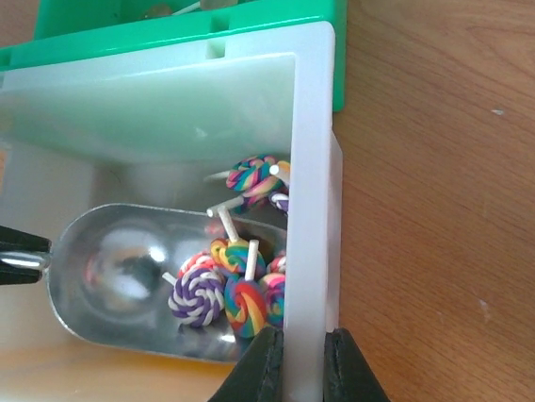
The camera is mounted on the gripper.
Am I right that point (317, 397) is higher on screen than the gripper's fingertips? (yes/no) No.
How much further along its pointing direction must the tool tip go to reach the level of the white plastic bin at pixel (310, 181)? 1.6 cm.
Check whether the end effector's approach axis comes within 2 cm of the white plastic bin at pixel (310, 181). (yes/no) No.
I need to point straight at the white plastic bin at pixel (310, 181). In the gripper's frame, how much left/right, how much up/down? Right: 0.1 cm, up: 4.0 cm.
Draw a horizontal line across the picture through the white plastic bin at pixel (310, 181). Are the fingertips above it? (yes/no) No.
